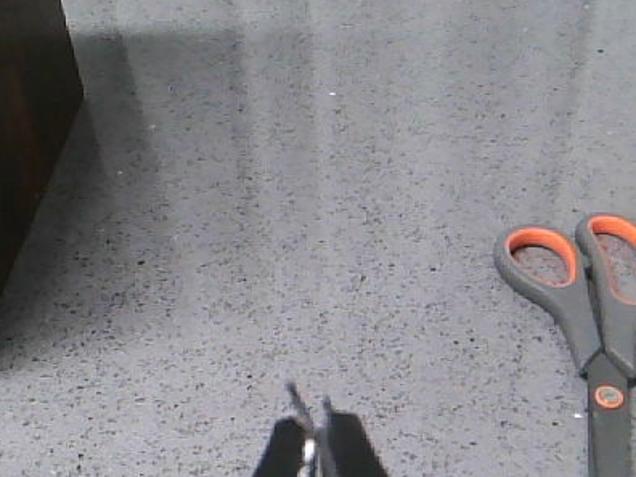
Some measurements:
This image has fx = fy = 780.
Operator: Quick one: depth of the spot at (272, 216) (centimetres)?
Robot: approx. 42.3 centimetres
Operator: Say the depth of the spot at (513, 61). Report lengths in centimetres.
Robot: approx. 54.4 centimetres
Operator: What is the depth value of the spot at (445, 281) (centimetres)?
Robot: approx. 37.9 centimetres
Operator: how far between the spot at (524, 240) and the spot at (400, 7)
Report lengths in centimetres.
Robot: approx. 29.0 centimetres
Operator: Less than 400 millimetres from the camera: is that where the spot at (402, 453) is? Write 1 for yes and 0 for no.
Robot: 1
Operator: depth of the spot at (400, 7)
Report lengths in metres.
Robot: approx. 0.615 metres
